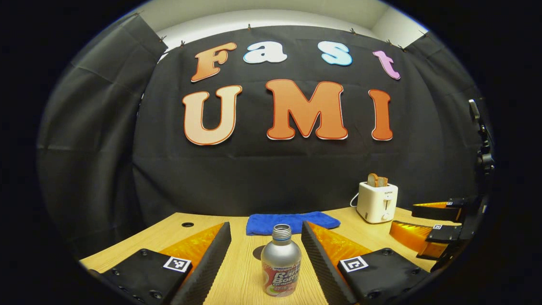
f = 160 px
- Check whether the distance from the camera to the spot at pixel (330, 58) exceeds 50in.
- no
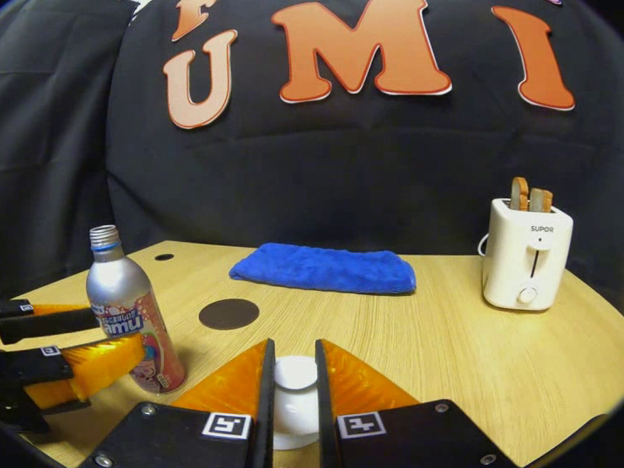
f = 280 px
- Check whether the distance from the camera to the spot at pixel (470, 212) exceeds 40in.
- no
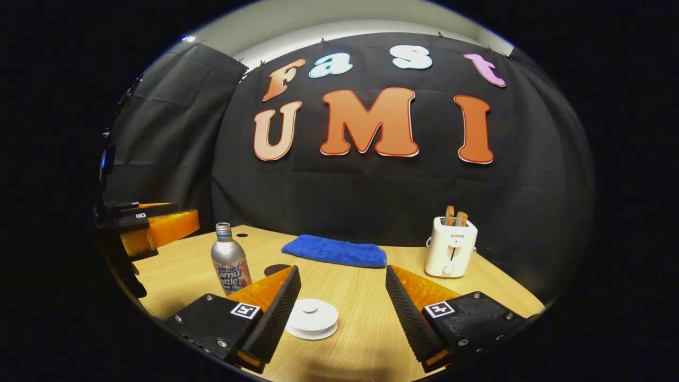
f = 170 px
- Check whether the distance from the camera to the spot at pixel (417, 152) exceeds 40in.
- no
